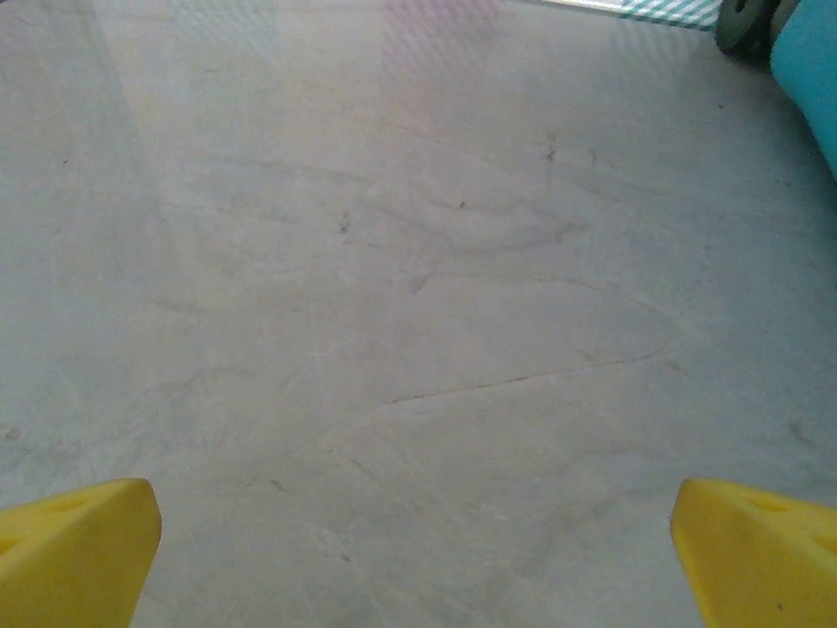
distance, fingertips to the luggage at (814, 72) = 29.8 centimeters
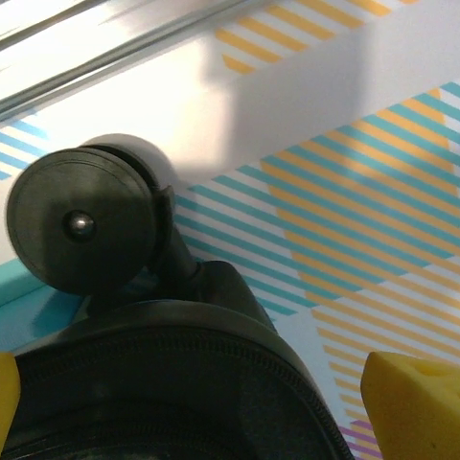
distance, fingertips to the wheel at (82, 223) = 7.6 centimeters
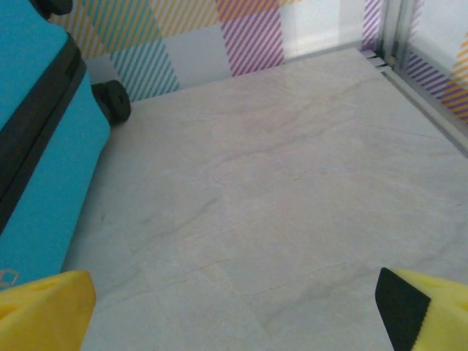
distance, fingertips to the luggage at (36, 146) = 21.4 centimeters
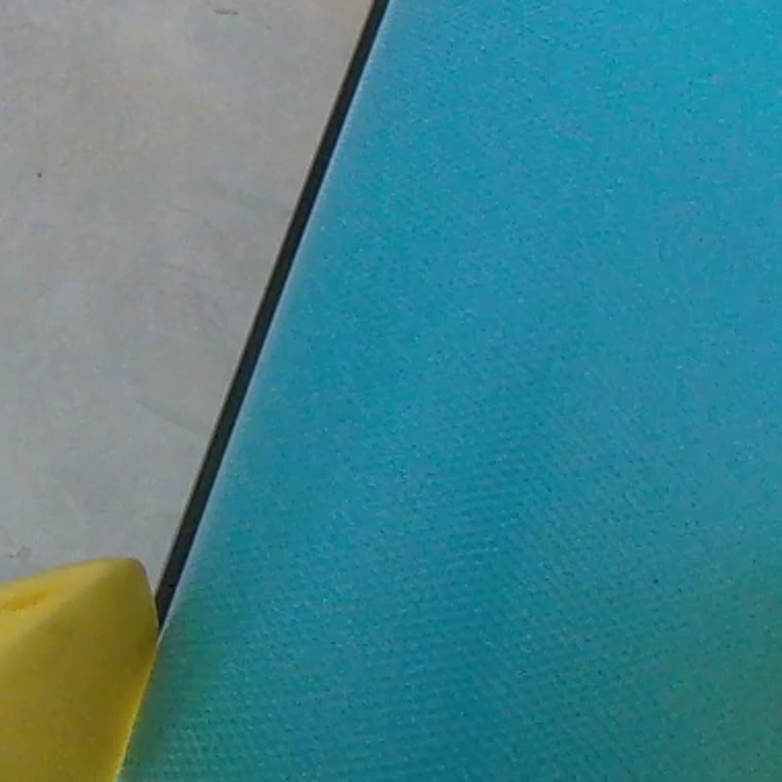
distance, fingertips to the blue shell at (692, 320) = 4.3 centimeters
